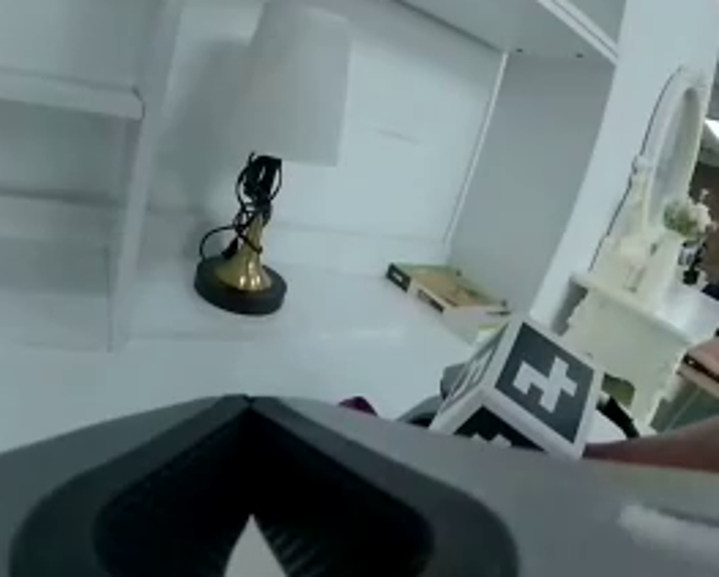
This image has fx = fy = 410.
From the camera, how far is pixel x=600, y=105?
65.3 centimetres
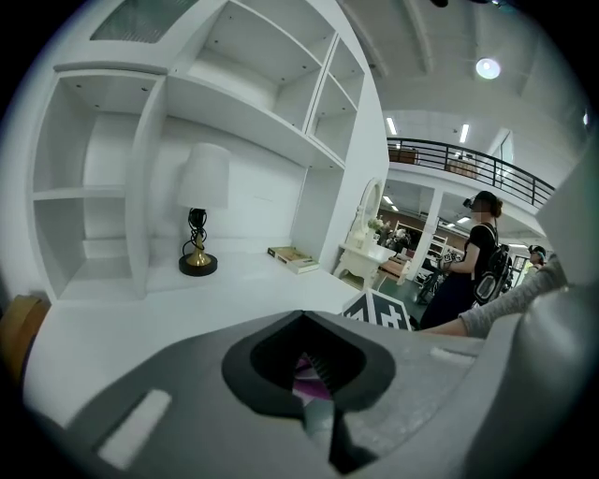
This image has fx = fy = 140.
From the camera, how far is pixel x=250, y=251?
67.1 centimetres
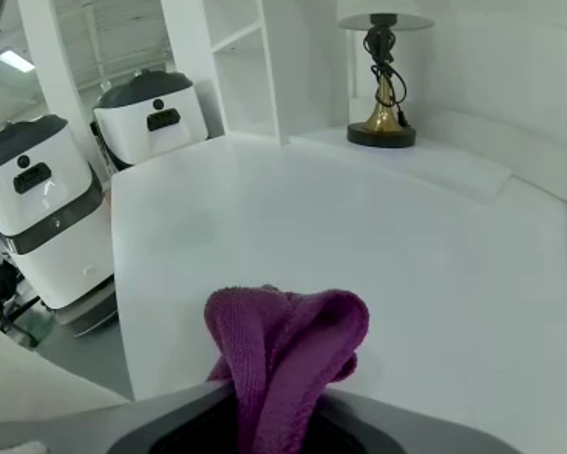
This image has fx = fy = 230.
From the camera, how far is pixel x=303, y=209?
26.7 centimetres
